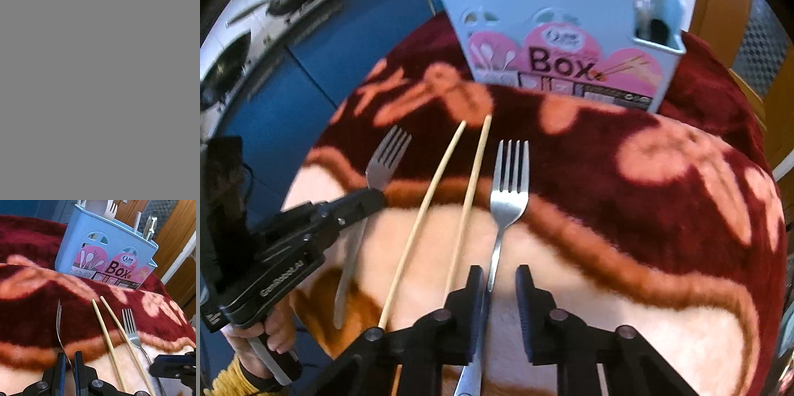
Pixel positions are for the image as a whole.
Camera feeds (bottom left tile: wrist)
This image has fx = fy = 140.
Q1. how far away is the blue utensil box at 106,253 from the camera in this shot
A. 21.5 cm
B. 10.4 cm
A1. A. 21.5 cm

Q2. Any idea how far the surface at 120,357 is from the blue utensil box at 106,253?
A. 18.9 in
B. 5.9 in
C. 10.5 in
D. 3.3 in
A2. B. 5.9 in

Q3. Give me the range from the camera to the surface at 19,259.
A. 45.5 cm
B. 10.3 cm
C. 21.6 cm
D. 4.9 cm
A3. C. 21.6 cm

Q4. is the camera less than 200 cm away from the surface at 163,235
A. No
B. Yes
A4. B. Yes

